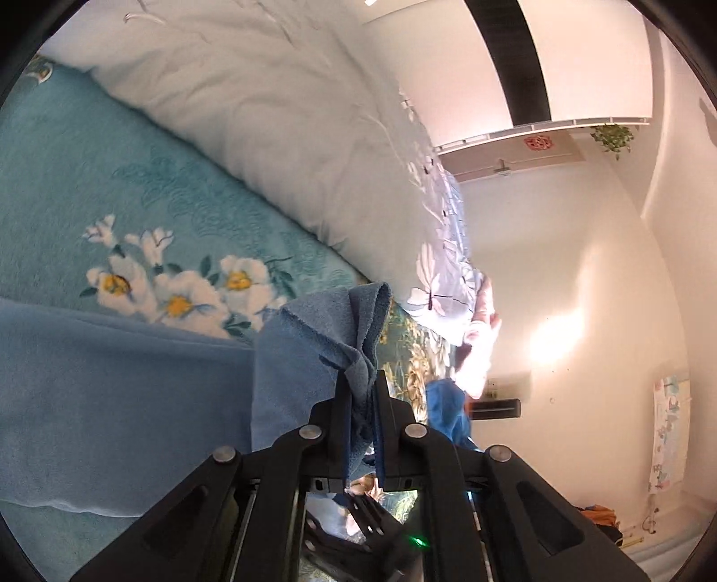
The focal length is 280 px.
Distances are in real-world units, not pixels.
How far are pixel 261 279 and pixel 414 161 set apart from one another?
62.8 centimetres

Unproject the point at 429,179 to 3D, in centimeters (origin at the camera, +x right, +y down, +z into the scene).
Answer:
(23.9, -43.0, 83.2)

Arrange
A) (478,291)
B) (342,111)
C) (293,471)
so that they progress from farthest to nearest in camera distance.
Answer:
(478,291) → (342,111) → (293,471)

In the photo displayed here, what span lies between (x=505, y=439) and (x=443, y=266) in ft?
5.542

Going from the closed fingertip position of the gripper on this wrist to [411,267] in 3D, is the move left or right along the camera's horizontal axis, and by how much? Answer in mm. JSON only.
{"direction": "right", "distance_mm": 97}

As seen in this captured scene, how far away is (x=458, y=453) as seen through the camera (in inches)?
2.71

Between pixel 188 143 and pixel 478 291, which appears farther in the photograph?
pixel 478 291

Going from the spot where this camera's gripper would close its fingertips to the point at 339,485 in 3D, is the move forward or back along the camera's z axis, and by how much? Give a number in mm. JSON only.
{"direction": "back", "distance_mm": 65}

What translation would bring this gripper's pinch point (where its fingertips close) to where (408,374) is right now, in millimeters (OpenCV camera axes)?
(103, 104, 420)

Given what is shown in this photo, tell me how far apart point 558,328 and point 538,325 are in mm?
156

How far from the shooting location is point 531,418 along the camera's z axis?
1.561 meters

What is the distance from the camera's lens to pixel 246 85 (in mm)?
188

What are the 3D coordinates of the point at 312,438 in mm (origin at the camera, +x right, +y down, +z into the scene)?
(-14, 39, 74)

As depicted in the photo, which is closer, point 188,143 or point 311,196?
point 188,143

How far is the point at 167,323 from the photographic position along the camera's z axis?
0.592 ft

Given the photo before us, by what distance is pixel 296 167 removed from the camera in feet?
0.868

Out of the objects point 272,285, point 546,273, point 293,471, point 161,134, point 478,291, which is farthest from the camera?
point 546,273

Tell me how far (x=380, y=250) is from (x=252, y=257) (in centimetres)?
20.3

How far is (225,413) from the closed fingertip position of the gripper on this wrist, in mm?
153

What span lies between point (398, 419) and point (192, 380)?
18.2 centimetres

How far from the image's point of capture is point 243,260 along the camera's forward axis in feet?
0.834

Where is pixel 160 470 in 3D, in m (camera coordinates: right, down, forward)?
(-0.154, 0.127, 0.142)

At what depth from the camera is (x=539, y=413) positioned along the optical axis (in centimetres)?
153.7

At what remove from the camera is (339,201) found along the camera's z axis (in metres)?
0.327

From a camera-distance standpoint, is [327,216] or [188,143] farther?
[327,216]

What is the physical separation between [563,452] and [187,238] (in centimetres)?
231.5

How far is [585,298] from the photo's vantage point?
1.442 metres
